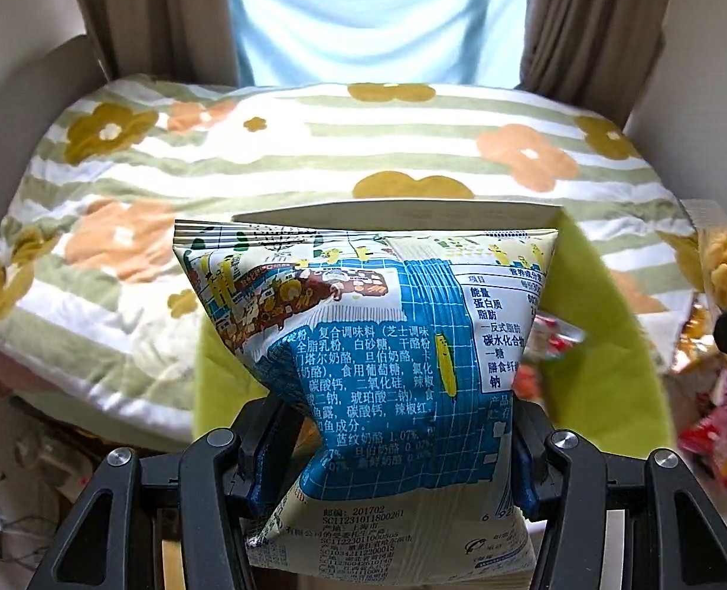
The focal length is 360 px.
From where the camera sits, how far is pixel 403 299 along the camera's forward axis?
83 millimetres

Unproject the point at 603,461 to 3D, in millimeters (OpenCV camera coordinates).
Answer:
(53, 39, 62)

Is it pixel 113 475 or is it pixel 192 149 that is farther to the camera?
pixel 192 149

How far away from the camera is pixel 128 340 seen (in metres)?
0.514

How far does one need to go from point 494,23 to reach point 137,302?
1.369m

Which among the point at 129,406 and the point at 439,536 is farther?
the point at 129,406

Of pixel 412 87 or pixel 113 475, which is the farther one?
pixel 412 87

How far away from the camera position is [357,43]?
1035 millimetres

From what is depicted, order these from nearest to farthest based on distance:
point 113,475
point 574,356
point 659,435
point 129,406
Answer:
point 113,475 < point 659,435 < point 574,356 < point 129,406

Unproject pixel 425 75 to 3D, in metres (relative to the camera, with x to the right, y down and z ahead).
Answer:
(0.213, -0.802, 1.141)

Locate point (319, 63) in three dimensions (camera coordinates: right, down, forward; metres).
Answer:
(-0.171, -0.802, 1.079)

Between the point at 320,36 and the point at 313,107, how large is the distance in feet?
1.217

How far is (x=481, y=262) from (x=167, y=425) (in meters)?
0.548

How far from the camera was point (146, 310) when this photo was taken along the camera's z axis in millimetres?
547

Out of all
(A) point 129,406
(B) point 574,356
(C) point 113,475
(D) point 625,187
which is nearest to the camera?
(C) point 113,475

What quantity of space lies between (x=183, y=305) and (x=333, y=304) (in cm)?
56.3

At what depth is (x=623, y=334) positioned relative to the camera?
8.99 inches

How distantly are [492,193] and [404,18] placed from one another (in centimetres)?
77.1

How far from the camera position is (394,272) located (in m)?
0.088

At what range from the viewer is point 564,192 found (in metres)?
0.744

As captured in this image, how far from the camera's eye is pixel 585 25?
814 millimetres

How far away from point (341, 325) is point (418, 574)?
84mm

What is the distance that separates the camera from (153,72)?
93.3 centimetres
